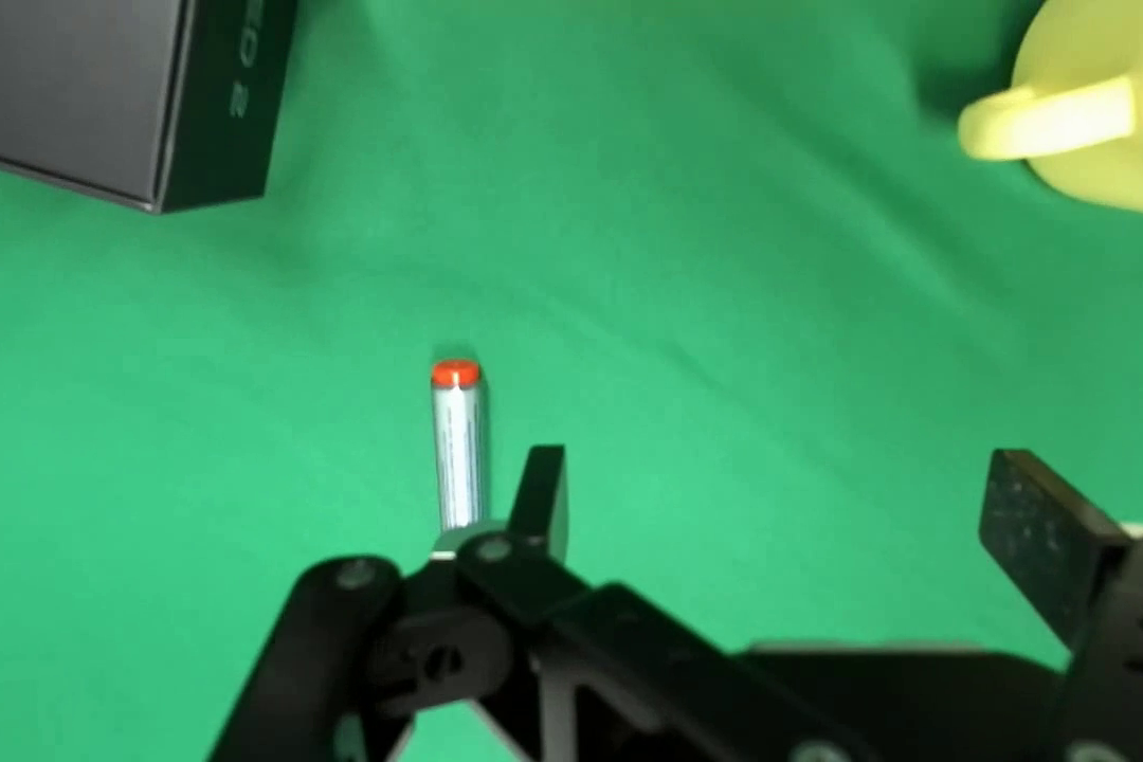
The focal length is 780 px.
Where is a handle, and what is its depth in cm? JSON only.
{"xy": [1018, 125], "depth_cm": 23.0}
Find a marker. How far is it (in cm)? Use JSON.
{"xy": [458, 405], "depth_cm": 29.8}
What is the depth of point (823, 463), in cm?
33.1
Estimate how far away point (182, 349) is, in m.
0.29
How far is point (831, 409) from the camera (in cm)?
32.3
